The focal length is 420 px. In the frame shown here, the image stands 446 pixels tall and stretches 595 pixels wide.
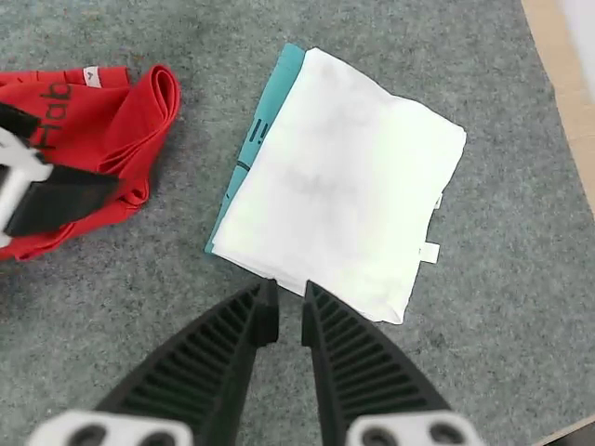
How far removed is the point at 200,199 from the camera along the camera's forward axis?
1.019ft

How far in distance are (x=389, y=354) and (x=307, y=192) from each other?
0.205 meters

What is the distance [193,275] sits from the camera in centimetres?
29.8

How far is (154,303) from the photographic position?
0.940ft

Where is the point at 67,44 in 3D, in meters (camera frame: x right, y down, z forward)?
(-0.174, -0.130, 0.305)

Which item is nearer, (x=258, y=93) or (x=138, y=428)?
(x=138, y=428)

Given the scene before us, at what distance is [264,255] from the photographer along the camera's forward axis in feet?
0.928

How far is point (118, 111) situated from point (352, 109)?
0.526 ft

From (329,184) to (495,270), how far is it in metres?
0.175

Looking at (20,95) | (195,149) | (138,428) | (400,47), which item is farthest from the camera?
(400,47)

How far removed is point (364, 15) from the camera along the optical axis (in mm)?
372

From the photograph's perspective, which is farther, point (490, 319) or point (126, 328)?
point (490, 319)

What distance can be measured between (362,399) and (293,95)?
248mm

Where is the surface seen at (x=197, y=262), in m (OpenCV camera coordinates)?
(-0.079, 0.028, 0.301)

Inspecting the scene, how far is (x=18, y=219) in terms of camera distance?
15.5 centimetres

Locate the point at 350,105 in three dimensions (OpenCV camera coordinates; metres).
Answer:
(0.032, -0.086, 0.305)

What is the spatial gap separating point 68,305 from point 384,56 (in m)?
0.316

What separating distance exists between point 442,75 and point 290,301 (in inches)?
9.66

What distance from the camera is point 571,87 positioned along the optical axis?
0.420 m

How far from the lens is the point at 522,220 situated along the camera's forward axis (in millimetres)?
378

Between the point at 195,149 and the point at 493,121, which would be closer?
the point at 195,149

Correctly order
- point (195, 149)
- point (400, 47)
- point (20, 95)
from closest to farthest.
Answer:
point (20, 95)
point (195, 149)
point (400, 47)

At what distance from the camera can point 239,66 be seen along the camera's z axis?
0.336m
